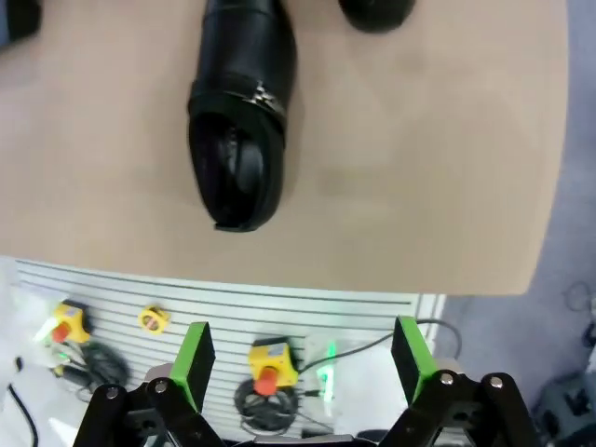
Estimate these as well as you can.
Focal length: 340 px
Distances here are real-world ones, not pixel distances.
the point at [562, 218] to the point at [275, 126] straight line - 148.5 cm
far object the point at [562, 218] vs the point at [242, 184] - The point at [562, 218]
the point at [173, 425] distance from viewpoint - 7.8 cm
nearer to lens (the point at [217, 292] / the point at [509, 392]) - The point at [509, 392]
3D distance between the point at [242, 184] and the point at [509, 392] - 26.2 cm
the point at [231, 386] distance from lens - 69.6 cm
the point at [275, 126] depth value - 27.5 cm
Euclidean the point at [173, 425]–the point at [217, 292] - 53.5 cm
